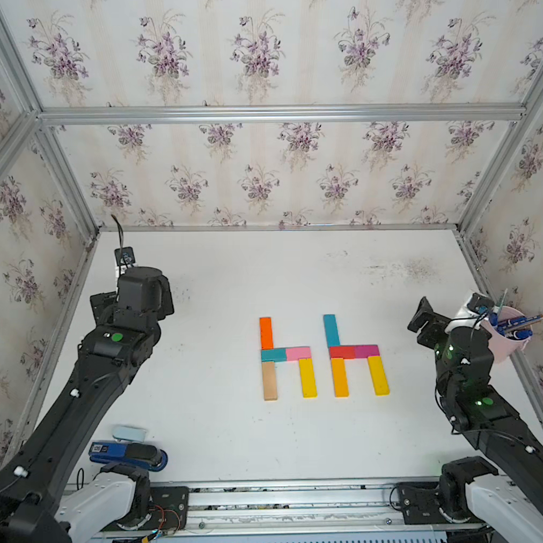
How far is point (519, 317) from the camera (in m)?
0.90
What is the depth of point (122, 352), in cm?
53.2
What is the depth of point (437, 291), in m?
1.09
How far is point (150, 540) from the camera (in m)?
0.70
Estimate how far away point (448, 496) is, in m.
0.67
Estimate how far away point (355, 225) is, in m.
1.27
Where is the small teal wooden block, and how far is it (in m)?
(276, 354), 0.950 m
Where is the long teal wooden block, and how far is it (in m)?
(333, 338), 0.964 m
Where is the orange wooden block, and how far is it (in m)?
(266, 337), 0.973 m
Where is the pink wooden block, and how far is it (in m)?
(294, 353), 0.948 m
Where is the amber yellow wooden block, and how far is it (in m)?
(340, 389), 0.903 m
